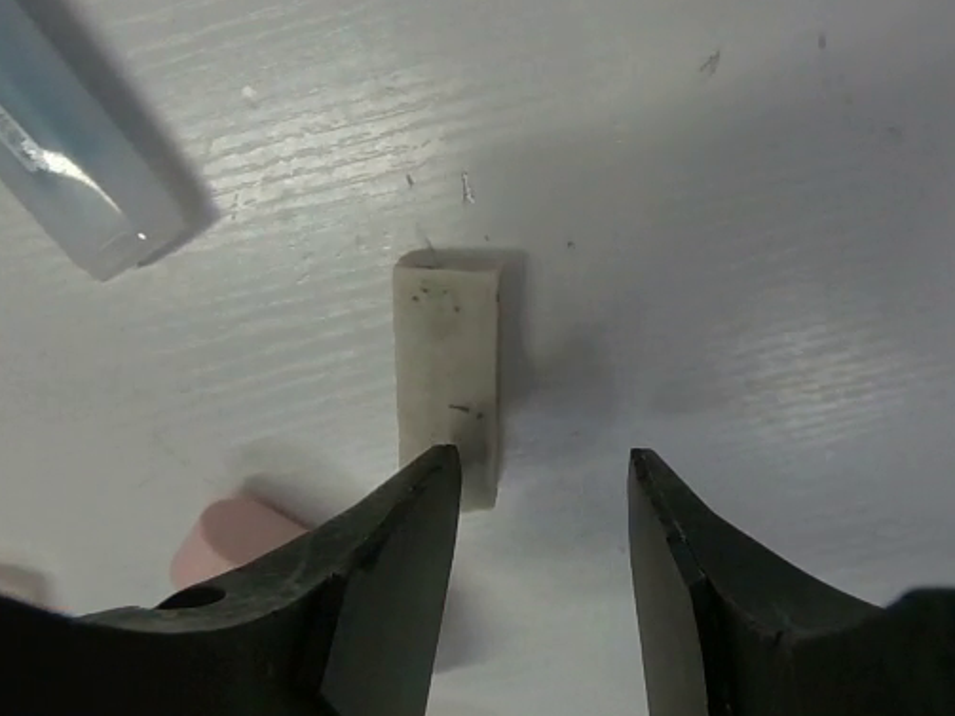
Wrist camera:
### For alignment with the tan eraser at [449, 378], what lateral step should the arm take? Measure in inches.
That's 0.7 in left.

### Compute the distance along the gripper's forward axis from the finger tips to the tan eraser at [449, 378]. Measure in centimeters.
About 1.1 cm, forward only.

